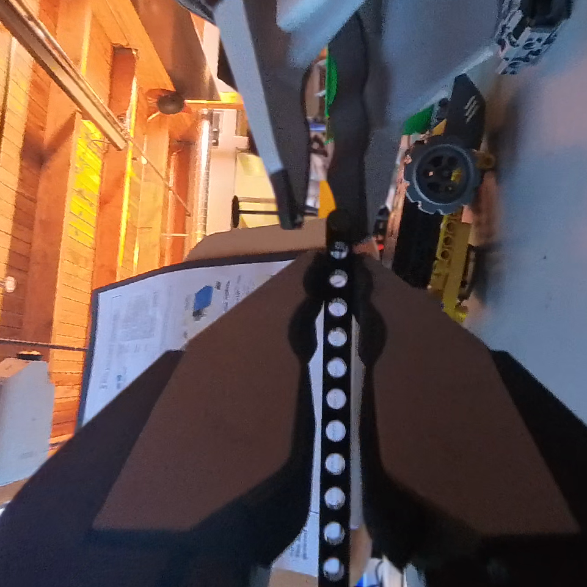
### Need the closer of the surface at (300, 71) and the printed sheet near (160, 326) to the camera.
The surface at (300, 71) sits closer.

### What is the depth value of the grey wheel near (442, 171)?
Its depth is about 24.9 cm.

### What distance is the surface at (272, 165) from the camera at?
Approximately 13.7 cm.

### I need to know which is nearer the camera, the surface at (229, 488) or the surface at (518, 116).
That would be the surface at (229, 488).

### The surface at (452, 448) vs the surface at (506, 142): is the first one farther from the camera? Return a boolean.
False

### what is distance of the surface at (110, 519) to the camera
Roughly 6.8 cm from the viewpoint.

